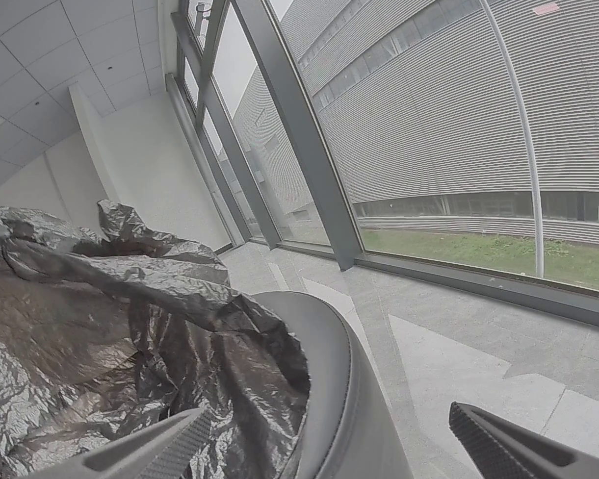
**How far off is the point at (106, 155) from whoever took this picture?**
122.4 inches

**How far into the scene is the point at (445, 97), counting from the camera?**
25.0 inches

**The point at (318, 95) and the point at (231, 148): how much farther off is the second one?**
48.4 inches

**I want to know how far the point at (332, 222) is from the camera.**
51.0 inches

